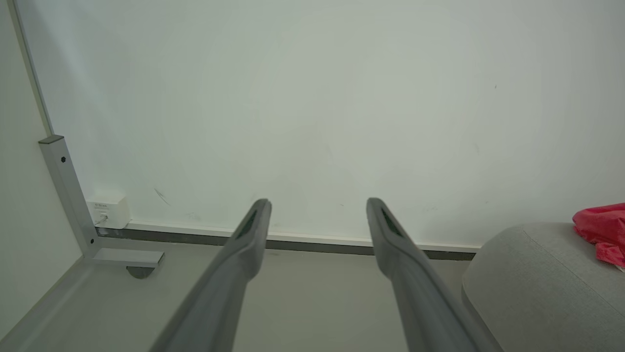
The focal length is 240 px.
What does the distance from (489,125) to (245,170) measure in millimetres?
656

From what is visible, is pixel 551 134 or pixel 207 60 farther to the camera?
pixel 551 134

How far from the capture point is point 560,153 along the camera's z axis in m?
0.673

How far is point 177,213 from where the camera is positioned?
66.4 cm

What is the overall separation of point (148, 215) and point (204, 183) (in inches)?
7.79

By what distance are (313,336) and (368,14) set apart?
707 millimetres

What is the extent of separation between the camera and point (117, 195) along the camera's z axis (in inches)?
24.16

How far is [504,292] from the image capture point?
0.481 metres

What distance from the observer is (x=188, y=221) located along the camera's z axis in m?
0.678

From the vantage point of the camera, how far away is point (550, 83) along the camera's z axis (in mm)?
576

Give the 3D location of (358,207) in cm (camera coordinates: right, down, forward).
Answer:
(14.5, 10.9, 70.4)

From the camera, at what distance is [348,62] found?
52.5 cm

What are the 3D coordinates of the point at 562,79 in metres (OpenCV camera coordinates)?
(0.650, -0.232, 0.573)

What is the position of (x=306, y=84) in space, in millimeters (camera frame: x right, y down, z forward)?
(-6, -193, 539)

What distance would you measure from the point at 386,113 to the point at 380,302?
49.5 cm

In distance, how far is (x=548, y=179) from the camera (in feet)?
2.346

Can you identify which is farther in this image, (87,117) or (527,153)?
(527,153)

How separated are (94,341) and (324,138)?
2.110ft

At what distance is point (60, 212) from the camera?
1.495 feet

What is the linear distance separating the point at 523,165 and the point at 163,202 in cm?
103.9
